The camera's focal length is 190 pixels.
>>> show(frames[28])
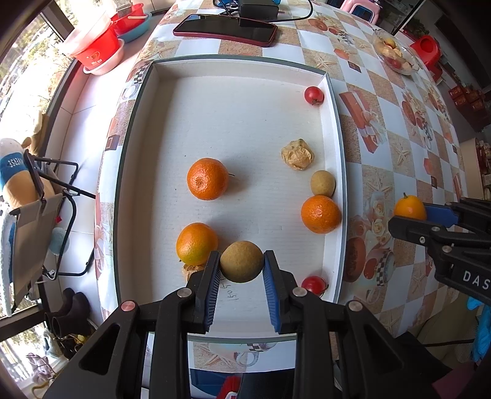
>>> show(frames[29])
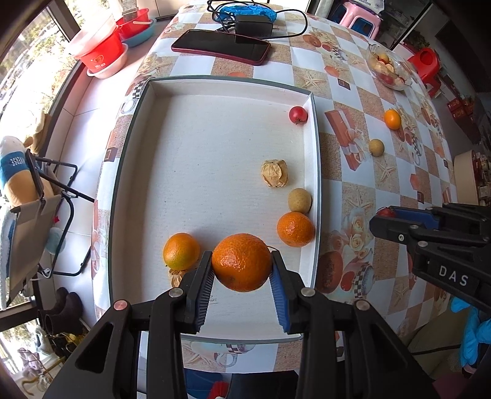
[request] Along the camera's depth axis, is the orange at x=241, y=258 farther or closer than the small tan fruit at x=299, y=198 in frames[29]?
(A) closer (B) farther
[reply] A
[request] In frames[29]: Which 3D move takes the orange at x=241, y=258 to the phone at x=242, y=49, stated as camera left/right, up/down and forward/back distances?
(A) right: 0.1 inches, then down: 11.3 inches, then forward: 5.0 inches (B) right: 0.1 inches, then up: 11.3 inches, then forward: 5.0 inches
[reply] B
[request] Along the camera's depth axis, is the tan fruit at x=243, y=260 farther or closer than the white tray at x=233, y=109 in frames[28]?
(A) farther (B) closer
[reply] B
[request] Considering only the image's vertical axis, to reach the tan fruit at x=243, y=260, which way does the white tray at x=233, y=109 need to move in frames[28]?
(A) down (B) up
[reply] A
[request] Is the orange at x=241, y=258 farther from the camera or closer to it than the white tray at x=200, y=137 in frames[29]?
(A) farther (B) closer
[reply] B
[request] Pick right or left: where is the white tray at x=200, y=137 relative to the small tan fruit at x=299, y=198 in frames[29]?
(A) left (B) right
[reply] A
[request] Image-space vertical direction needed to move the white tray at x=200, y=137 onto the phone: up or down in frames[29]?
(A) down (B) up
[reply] B
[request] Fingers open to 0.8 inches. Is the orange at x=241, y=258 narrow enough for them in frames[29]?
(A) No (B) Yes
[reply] A
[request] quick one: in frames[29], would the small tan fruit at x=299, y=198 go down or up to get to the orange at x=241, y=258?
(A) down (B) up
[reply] A
